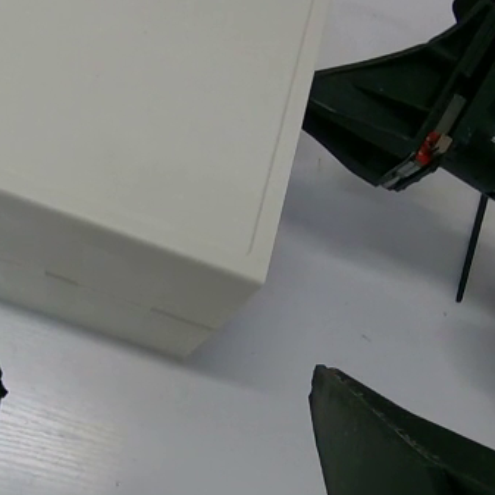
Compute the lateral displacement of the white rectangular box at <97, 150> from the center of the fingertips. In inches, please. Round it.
Roughly 1 inch to the left.
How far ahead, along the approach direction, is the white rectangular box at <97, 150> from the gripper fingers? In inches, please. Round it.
Approx. 5 inches.
